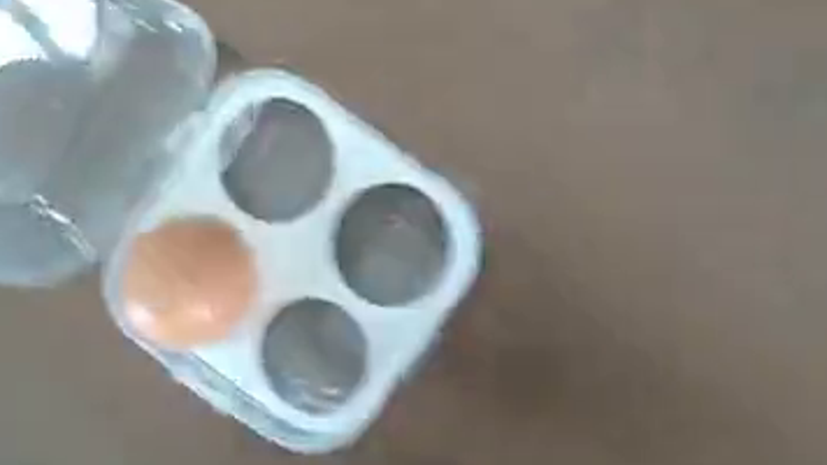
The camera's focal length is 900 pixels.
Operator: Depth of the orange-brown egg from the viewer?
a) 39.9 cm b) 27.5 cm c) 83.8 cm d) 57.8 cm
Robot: b
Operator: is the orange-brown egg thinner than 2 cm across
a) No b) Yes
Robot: a
